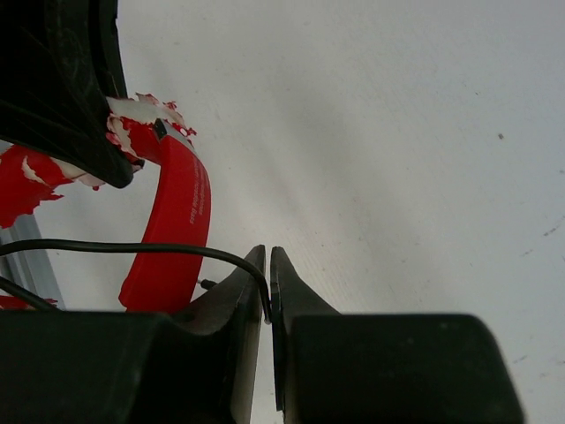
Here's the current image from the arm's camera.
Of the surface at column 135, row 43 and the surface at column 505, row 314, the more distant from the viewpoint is the surface at column 135, row 43.
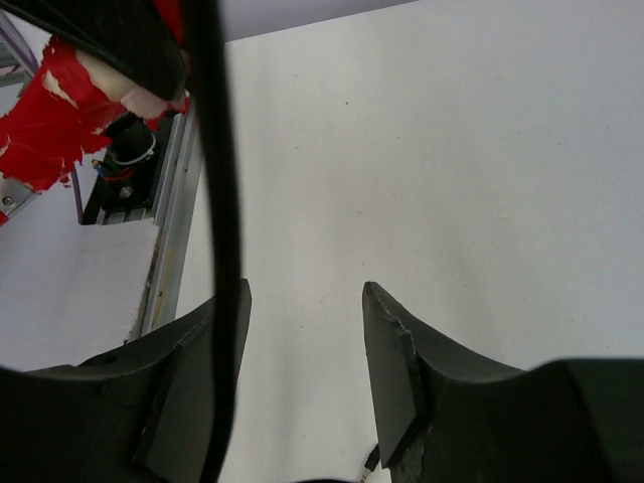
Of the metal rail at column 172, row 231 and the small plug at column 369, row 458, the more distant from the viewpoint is the metal rail.
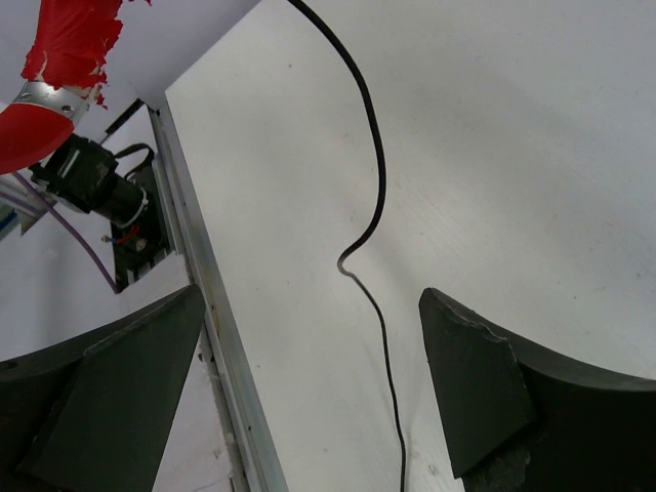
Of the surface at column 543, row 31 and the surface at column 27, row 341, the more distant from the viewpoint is the surface at column 27, row 341.
